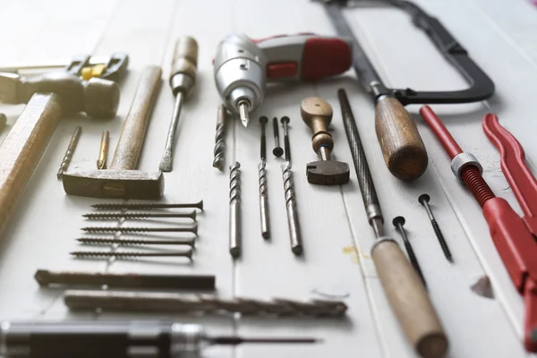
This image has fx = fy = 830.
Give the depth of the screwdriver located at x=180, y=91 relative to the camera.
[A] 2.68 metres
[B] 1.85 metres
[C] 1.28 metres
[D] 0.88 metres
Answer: [D] 0.88 metres
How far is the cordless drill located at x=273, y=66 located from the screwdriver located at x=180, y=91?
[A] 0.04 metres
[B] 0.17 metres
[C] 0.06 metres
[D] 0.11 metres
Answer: [D] 0.11 metres
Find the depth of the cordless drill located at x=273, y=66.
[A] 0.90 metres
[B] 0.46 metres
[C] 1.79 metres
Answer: [A] 0.90 metres
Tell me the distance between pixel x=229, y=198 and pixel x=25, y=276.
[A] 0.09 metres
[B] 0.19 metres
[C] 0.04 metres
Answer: [B] 0.19 metres
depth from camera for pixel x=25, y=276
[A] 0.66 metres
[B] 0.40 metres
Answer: [A] 0.66 metres
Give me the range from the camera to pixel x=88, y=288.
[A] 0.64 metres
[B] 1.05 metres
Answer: [A] 0.64 metres
